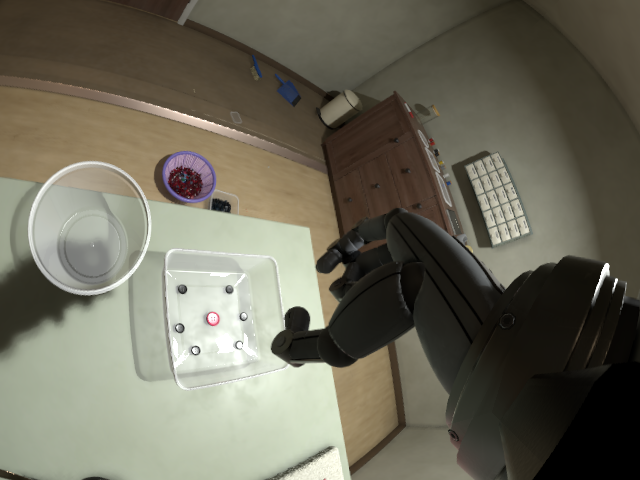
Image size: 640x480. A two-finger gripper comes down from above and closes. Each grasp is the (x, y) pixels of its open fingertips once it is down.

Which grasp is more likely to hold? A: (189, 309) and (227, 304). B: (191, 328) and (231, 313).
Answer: B

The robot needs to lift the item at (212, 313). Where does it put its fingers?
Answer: [[209, 304], [214, 334]]

